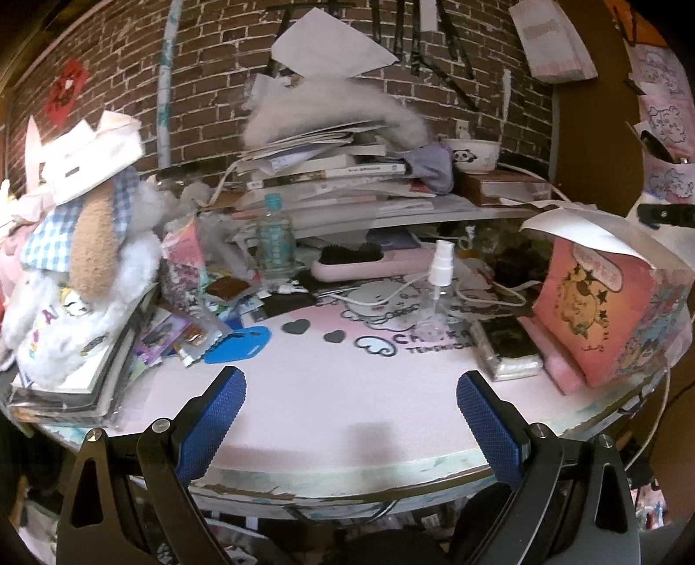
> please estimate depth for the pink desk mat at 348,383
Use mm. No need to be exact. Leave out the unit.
209
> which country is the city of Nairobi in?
Kenya
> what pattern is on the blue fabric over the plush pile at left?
It has a blue and white gingham check.
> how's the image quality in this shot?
It's a bit soft and smeary, with dark corners, but the desk is lit well enough to make things out.
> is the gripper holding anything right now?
No, it's empty.
